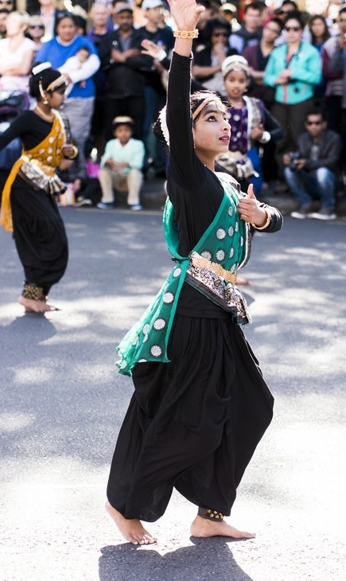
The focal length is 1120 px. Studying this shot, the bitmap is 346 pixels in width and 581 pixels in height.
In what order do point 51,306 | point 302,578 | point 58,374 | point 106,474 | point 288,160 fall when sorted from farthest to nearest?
point 288,160 > point 51,306 > point 58,374 > point 106,474 > point 302,578

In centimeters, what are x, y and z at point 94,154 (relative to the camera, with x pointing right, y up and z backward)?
(-108, 187, -1546)

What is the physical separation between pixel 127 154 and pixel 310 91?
226cm

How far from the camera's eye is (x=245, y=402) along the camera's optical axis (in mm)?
4330

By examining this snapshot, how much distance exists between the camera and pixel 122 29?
13.6m

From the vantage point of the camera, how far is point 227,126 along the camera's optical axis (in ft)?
14.0

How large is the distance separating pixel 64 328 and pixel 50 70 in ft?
6.06

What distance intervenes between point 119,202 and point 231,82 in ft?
15.4

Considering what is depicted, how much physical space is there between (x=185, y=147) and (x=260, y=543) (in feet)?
4.99

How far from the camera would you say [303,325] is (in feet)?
26.0

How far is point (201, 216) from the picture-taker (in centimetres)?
417

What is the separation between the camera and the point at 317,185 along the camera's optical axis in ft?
42.1

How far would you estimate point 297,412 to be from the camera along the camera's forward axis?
5.97m

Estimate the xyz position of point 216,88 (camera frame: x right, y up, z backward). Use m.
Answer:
(0.52, 2.38, -13.24)

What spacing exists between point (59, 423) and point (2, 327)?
2207mm

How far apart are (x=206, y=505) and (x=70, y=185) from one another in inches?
370

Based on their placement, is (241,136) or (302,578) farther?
(241,136)

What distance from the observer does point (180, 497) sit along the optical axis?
4827 millimetres

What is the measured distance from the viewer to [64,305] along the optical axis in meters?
8.48

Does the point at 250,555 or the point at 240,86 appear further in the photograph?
the point at 240,86

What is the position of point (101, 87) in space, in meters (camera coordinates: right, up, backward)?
(-0.88, 2.49, -13.80)

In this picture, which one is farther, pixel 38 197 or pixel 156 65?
pixel 156 65

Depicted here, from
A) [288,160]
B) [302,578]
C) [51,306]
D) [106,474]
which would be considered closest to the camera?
[302,578]
